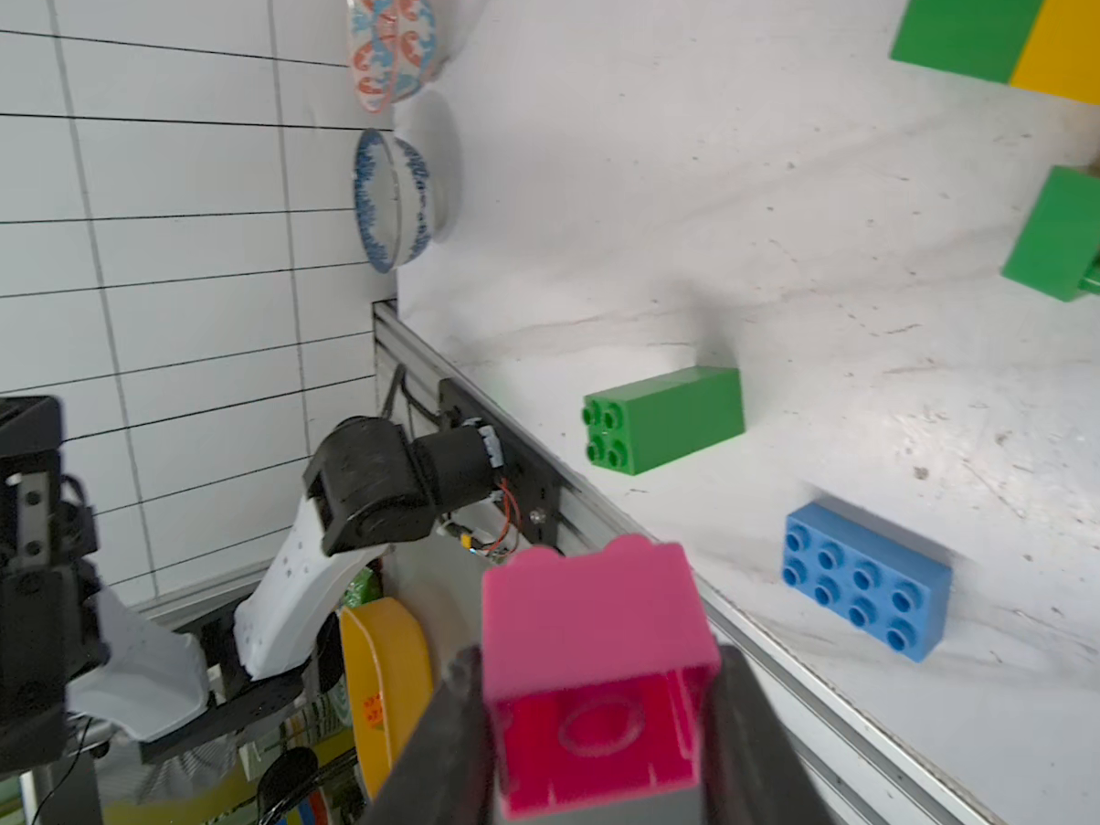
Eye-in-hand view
I'm about to grab the blue lego brick seen at (871, 578). How wide is it in mm? No need to be exact.
34mm
What does the pink lego brick seen at (602, 659) measure across in mm? No need to be exact.
31mm
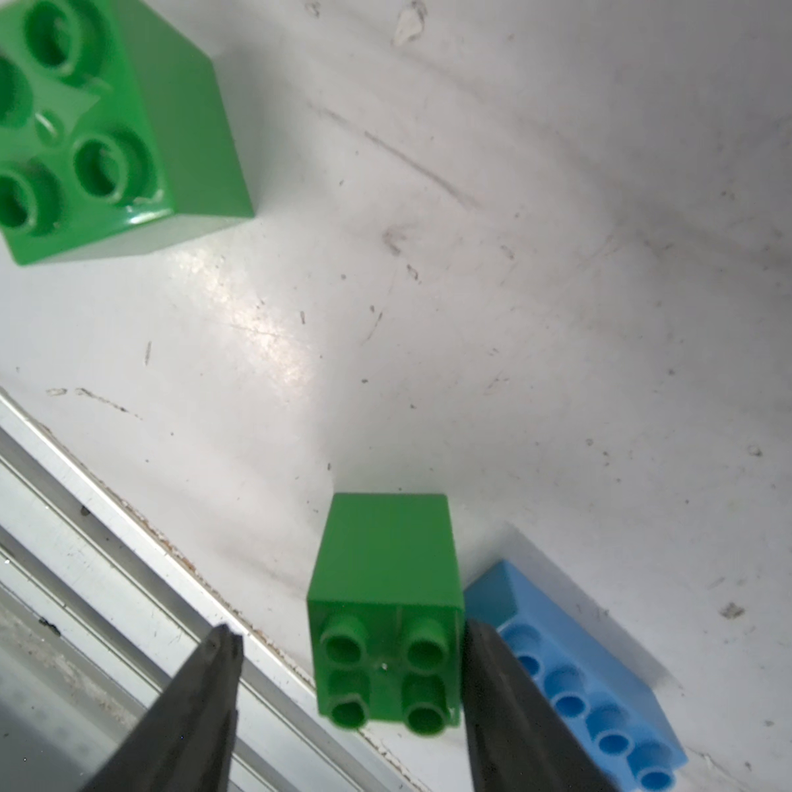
I'm about to grab the green cube seen at (384, 592). How wide is it in mm? No need to be exact.
31mm
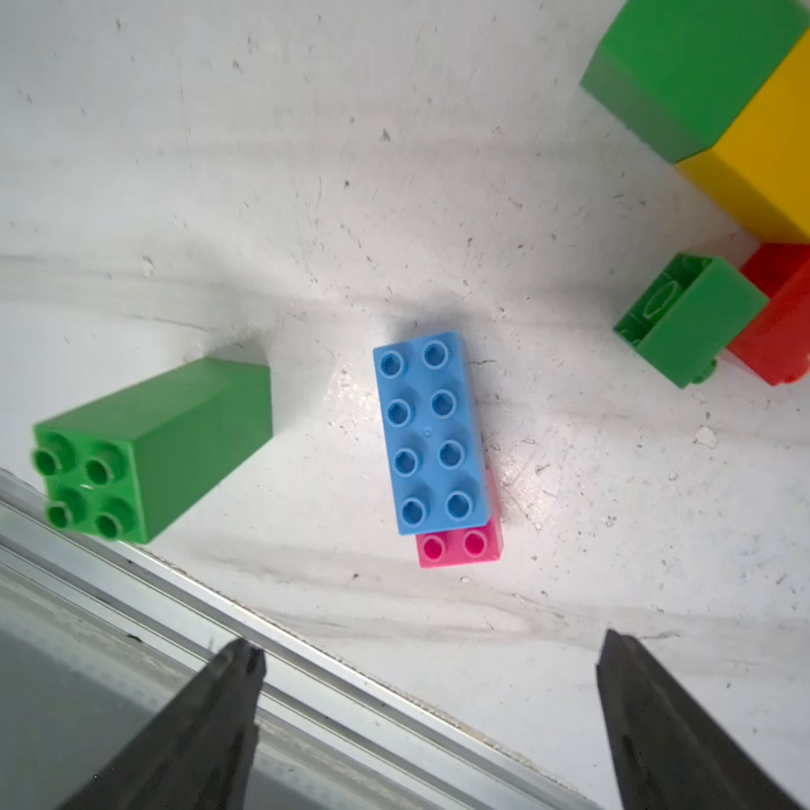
I'm about to grab the blue brick. How wide is it in mm? No need to be exact.
32mm
